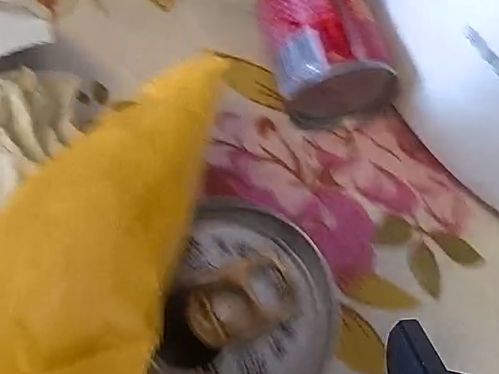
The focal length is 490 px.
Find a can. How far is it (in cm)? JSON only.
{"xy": [333, 69], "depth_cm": 18.2}
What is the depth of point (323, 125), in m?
0.223
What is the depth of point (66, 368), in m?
0.077
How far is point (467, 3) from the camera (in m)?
0.166
